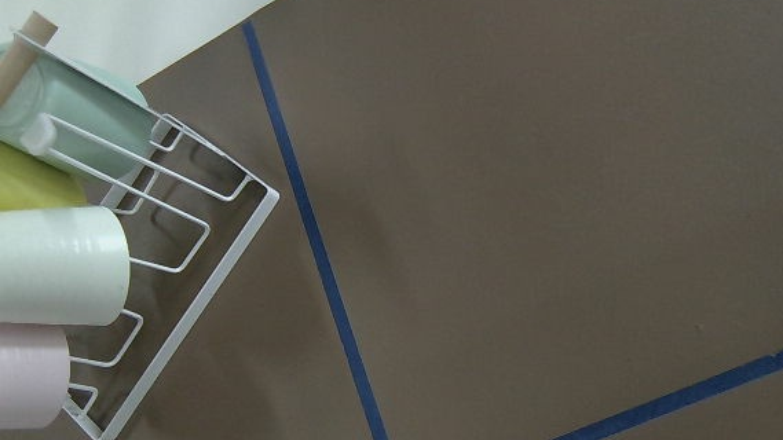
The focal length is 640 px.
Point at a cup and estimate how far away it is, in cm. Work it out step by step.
Location: (65, 267)
Edge pixels: (65, 208), (65, 323)
Size in the image = 323 - 208 = 115 px
True size ~ 6.8 cm
Distance = focal length * true size / size in the image = 640 * 6.8 / 115 = 37.8 cm
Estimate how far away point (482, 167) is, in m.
0.425
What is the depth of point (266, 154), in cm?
48.1
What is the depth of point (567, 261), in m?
0.396
